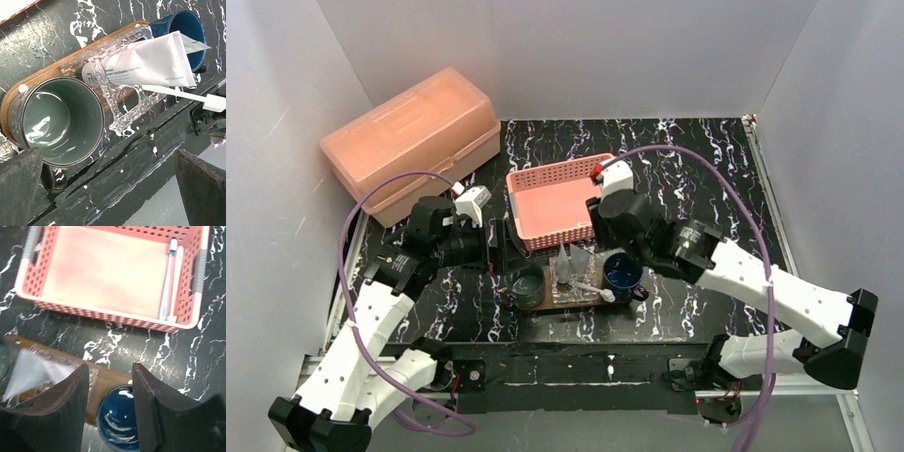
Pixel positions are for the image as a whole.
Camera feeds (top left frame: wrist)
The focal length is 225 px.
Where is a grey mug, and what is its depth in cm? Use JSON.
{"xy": [61, 119], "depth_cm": 30.4}
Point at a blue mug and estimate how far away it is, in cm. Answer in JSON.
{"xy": [185, 26], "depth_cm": 34.5}
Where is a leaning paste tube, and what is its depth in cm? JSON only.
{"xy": [144, 65], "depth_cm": 21.3}
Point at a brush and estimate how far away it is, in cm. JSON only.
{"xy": [185, 95], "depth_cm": 29.0}
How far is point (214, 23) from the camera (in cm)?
53.9
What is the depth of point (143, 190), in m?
0.455
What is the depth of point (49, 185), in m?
0.239
